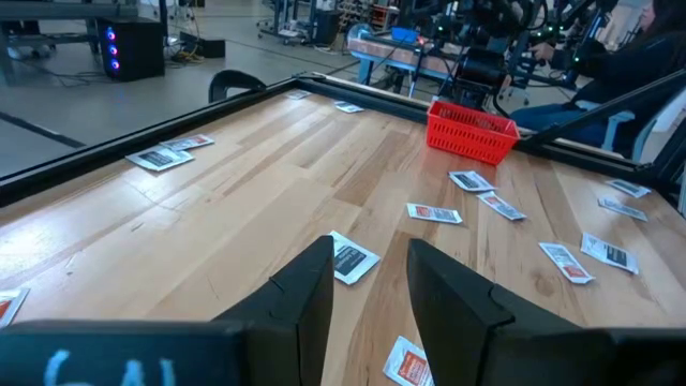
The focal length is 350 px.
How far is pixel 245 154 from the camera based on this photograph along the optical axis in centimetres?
46.6

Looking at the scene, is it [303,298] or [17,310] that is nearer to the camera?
[303,298]

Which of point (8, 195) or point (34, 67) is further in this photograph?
point (34, 67)

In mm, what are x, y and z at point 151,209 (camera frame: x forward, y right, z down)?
(340, -192, 13)

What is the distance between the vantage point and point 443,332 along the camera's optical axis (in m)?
0.080

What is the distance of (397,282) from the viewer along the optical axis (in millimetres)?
309

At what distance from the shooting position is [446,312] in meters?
0.078

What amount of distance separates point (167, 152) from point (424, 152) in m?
0.388

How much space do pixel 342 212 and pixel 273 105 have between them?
1.159 feet

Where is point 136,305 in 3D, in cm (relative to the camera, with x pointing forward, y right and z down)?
(24.8, -15.1, 7.8)

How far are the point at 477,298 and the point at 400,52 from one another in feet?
5.775

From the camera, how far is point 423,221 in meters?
0.401

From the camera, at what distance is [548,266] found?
0.368m

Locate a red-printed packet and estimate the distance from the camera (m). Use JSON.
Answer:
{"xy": [405, 362], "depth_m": 0.243}

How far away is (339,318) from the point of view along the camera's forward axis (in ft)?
0.869

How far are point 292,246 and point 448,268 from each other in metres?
0.257

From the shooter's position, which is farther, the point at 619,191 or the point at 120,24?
the point at 120,24

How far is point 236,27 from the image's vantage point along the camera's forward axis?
16.303ft
